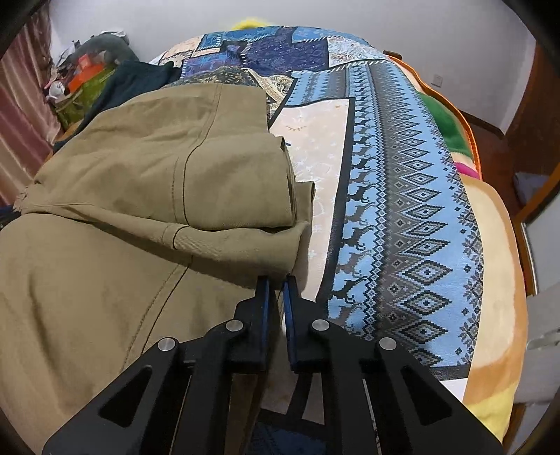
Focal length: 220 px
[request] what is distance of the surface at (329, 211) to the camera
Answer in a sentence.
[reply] I'd say 141 mm.
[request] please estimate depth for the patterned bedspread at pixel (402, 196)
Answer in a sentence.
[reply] That's 124 mm.
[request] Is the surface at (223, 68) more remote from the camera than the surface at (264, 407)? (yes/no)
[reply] Yes
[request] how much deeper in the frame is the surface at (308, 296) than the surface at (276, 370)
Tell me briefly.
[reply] by 28 mm
